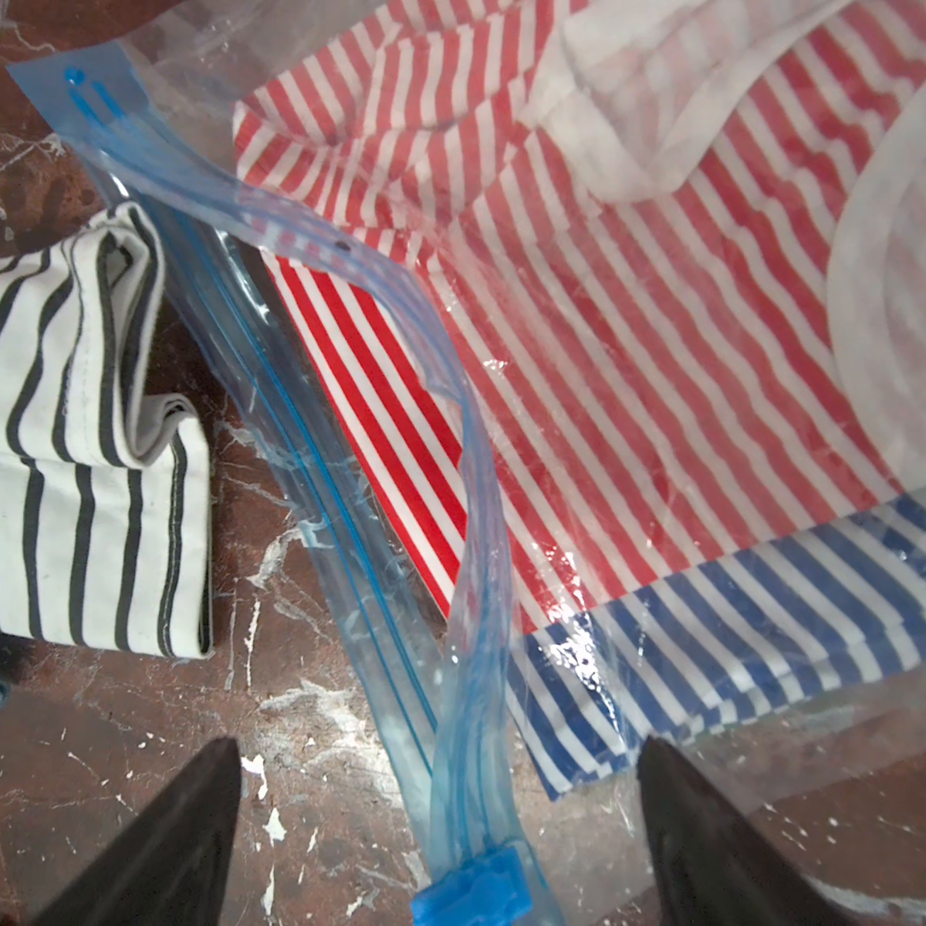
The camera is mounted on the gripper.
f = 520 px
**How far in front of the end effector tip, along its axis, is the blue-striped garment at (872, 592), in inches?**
1.9 inches

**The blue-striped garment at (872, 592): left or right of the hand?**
right

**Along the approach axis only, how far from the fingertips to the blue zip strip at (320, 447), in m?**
0.121 meters

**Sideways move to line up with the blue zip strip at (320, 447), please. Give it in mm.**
46 millimeters to the left

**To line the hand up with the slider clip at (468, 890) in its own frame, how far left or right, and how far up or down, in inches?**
0.3 inches to the right, 2.6 inches down

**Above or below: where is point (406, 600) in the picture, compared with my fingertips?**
above

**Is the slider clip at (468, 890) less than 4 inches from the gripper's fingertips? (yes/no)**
yes

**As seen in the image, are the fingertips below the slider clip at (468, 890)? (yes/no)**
no

